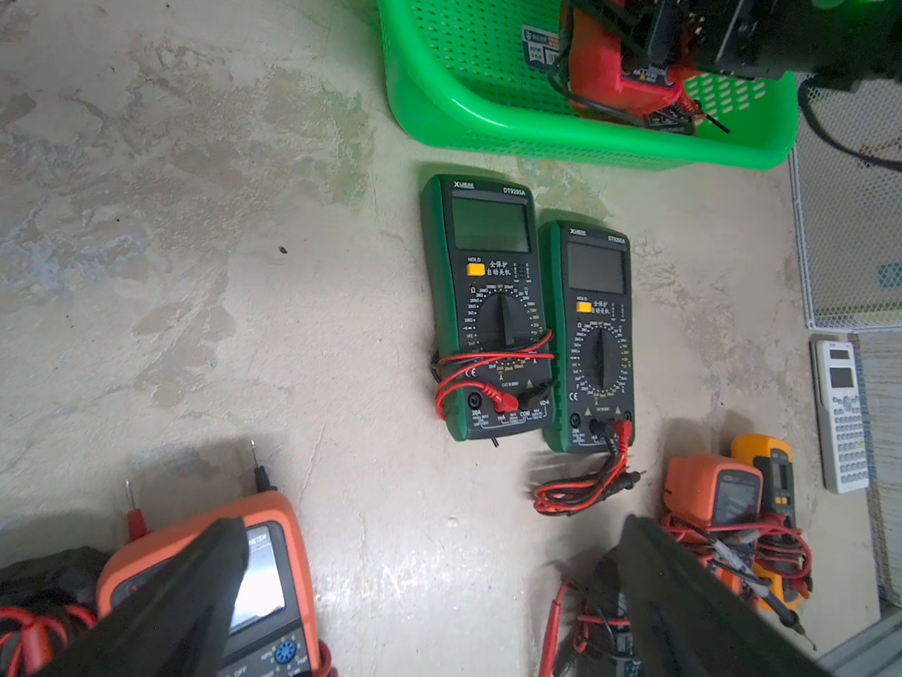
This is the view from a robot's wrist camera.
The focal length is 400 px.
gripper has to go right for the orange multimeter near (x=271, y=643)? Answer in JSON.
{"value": false}
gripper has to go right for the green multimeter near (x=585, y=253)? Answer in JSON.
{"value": true}
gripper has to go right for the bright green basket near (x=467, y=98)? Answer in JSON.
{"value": true}
